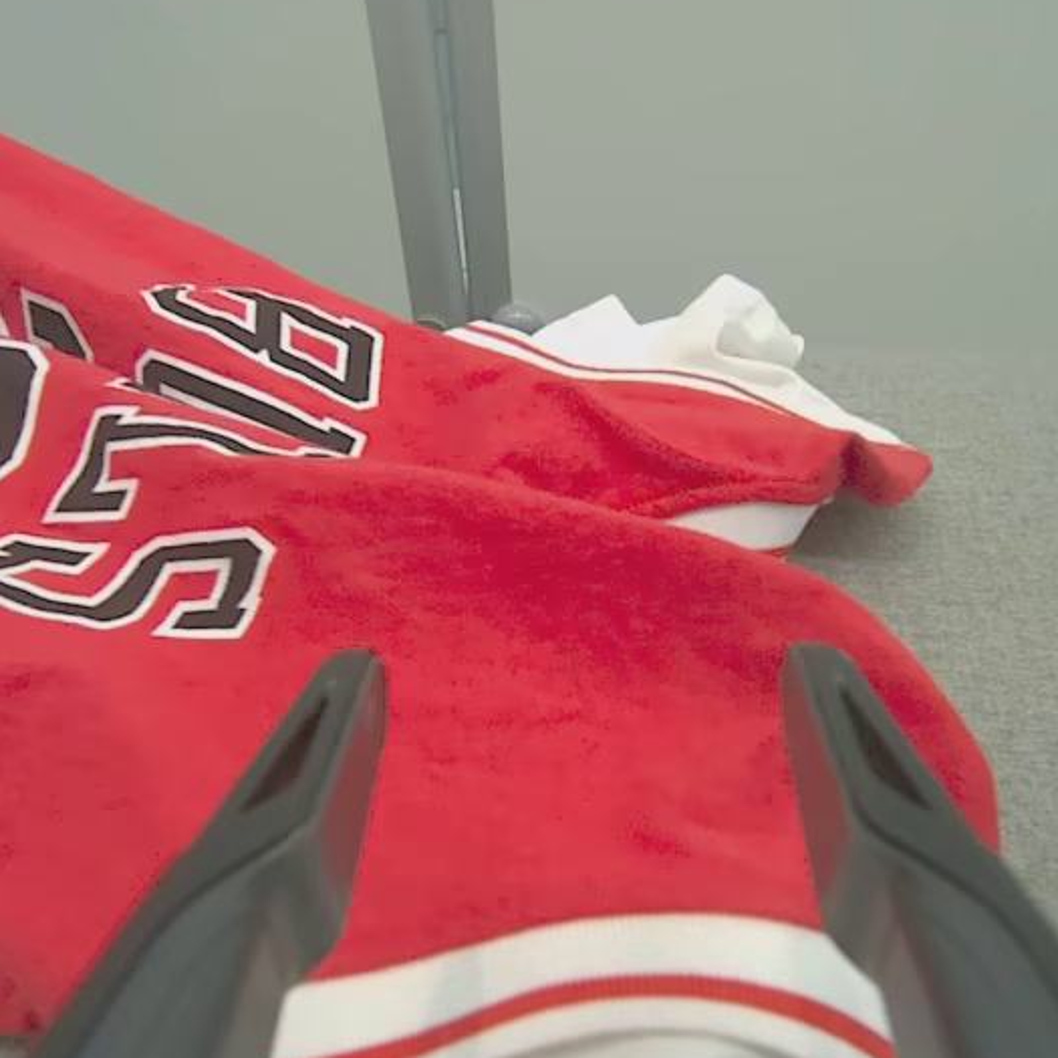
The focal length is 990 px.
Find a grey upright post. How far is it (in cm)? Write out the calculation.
Pixel: (438, 97)
Edges: (382, 107), (498, 93)
Apparent size = sqrt((498 - 382)^2 + (107 - 93)^2) = 117 px
True size: about 5.7 cm
Distance from the camera = focal length * true size / apparent size = 990 * 5.7 / 117 = 48.2 cm
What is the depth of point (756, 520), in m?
0.24
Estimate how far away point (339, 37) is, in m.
0.47
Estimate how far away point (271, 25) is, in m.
0.47
